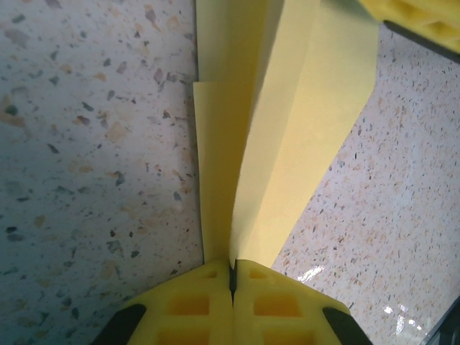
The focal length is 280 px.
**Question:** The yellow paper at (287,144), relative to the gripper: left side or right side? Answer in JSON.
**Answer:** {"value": "right"}

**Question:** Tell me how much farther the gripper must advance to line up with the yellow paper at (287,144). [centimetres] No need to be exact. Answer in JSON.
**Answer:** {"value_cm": 3}

